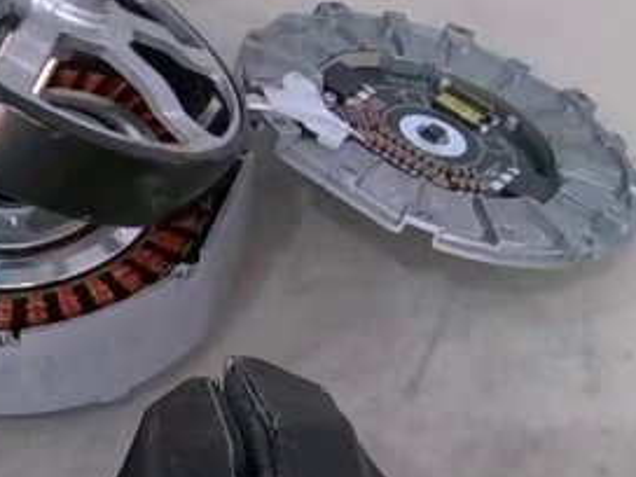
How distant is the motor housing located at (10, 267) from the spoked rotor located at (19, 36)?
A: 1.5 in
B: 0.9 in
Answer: A: 1.5 in
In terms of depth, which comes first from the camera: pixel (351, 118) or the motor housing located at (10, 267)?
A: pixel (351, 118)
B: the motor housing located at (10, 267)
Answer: B: the motor housing located at (10, 267)
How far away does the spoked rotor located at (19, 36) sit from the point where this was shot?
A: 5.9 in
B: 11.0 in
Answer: A: 5.9 in
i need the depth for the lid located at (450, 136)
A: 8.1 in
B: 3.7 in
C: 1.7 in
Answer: A: 8.1 in
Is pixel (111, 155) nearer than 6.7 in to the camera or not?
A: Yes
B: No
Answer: A: Yes
